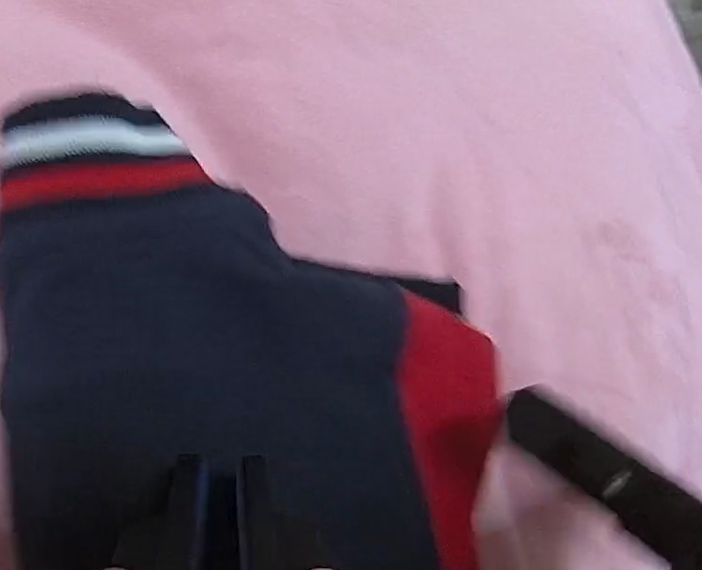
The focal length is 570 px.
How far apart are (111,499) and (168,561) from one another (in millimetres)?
50

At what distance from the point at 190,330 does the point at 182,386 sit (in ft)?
0.049

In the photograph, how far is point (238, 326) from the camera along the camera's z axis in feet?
0.472

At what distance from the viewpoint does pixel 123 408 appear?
0.405ft

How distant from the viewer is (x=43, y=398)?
118 millimetres

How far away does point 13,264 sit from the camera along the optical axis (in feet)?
0.413

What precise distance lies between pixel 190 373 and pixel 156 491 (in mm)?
30

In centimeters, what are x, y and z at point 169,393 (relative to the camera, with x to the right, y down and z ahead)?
(-4.3, 2.6, 12.9)

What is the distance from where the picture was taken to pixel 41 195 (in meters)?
0.134

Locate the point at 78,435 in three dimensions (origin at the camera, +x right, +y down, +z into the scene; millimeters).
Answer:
(-63, 35, 118)

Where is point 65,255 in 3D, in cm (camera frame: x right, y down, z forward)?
(-7.2, -0.8, 13.1)

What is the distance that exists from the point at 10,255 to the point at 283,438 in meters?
0.086

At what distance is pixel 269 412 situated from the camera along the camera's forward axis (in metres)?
0.140

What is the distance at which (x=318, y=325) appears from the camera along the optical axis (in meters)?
0.155

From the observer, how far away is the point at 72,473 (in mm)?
115

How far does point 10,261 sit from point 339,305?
91 millimetres

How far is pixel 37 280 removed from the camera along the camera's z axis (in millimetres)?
126
